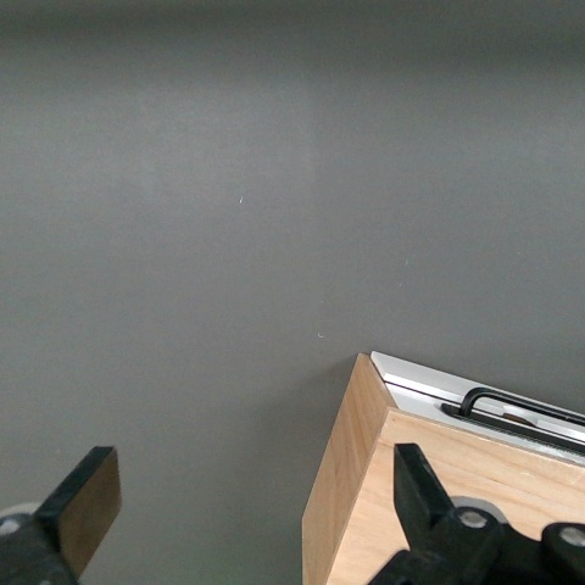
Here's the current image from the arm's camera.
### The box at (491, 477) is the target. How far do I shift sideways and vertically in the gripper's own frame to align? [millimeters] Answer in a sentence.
Aligning the claw with the box at (491, 477) in the gripper's own frame takes 195 mm right and 124 mm down.

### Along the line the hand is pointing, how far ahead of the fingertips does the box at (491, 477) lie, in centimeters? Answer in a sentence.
The axial distance from the jaws to the box at (491, 477) is 25.3 cm.

